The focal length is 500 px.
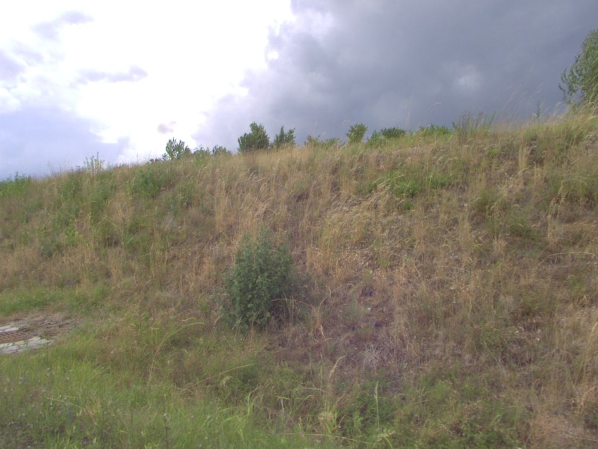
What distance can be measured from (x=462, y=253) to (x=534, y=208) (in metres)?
1.23

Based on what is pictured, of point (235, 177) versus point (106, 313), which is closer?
point (106, 313)

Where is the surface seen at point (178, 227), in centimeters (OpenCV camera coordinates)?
(-241, 6, 993)

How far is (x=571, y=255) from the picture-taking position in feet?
19.6

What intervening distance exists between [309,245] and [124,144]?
752 cm

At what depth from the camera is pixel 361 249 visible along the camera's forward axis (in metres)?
7.44

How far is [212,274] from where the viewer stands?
7.97 meters

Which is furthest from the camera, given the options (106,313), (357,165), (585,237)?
(357,165)

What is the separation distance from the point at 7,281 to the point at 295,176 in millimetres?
6452

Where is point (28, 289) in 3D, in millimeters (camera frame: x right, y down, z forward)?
(-5215, 1200, 9451)

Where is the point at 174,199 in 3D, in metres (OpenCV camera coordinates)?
(-2.73, -0.53, 10.82)

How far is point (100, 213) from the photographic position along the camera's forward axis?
11594 millimetres

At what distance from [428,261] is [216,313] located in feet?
9.86

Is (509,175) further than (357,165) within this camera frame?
No

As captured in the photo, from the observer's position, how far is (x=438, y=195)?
786 cm

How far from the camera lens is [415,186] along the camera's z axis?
8.12 meters

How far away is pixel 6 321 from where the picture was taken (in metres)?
7.88

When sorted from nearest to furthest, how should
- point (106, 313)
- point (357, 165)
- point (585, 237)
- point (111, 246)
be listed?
point (585, 237)
point (106, 313)
point (357, 165)
point (111, 246)

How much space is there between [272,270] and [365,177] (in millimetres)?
2695

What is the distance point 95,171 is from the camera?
563 inches

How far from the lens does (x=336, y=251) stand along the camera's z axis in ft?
24.3

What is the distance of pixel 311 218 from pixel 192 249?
7.36 feet
